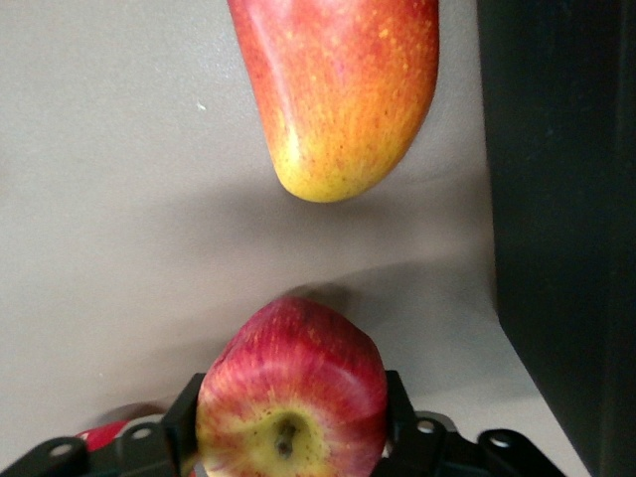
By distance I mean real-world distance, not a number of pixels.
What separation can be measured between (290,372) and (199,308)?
0.078 meters

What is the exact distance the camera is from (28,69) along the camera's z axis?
153mm

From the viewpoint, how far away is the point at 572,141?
0.090 metres

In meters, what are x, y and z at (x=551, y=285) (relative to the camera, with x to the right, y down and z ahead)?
(0.070, 0.013, 0.116)

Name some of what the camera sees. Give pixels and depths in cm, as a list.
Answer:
- apple (290, 393): 12.4 cm

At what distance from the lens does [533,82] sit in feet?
0.349

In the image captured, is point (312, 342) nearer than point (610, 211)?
No

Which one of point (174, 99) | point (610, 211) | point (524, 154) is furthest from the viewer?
point (174, 99)

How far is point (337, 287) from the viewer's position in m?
0.180

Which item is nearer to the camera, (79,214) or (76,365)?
(79,214)

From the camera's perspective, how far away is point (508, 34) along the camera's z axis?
0.390 ft

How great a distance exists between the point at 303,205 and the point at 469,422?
0.145 metres

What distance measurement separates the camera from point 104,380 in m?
0.199

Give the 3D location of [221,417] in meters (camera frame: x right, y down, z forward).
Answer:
(-0.033, 0.057, 0.125)

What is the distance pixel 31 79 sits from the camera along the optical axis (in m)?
0.155

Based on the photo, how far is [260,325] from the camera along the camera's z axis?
143mm

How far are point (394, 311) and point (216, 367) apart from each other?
0.287 ft

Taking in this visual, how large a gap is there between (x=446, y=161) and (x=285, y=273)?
8.6 centimetres
